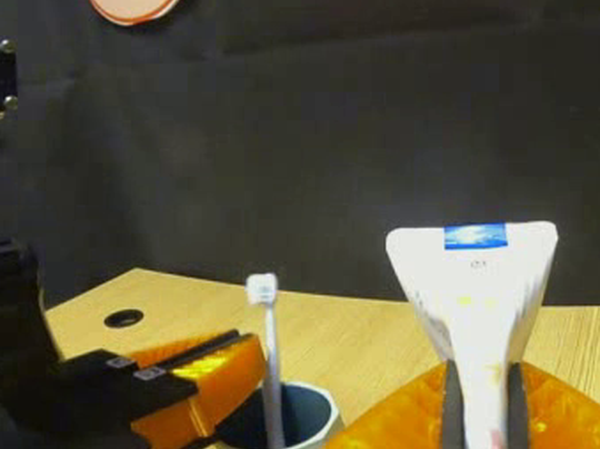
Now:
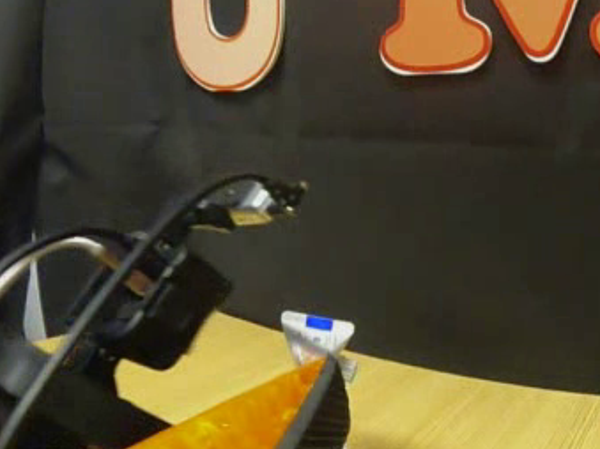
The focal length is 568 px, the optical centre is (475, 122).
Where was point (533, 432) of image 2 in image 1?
[542, 348]
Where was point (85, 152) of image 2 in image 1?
[2, 121]
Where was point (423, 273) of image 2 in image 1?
[385, 187]
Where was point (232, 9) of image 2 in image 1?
out of view
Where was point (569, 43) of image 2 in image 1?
out of view
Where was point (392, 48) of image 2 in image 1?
out of view
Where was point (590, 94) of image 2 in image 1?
out of view
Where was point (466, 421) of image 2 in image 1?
hidden
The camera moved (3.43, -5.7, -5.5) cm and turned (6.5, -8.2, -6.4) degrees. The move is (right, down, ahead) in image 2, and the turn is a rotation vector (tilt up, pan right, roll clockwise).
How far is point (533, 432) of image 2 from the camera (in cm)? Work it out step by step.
Match in image 1: (542, 348)
Lens distortion: too large to triangulate
Depth by eye: about 45.2 cm
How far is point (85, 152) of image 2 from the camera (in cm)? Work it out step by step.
Match in image 1: (2, 121)
Lens distortion: too large to triangulate
Depth by eye: about 80.6 cm
